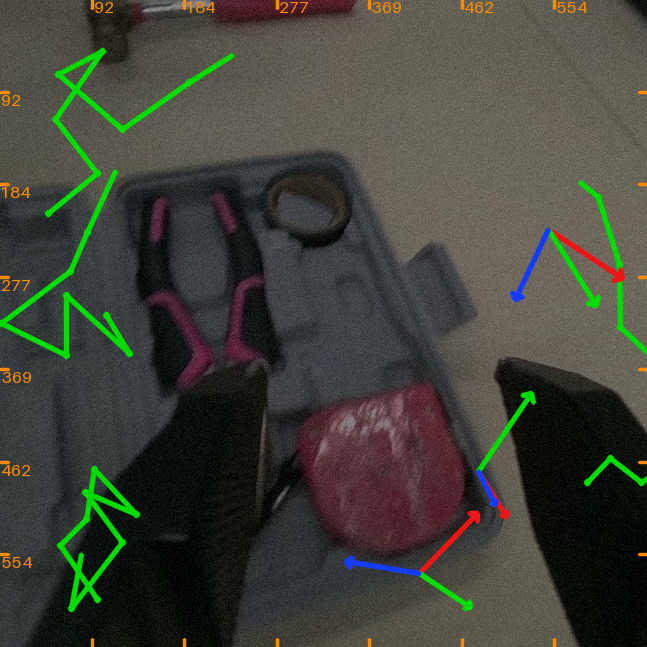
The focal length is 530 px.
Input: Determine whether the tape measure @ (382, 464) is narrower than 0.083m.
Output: yep
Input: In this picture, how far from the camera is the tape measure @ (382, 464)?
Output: 0.199m
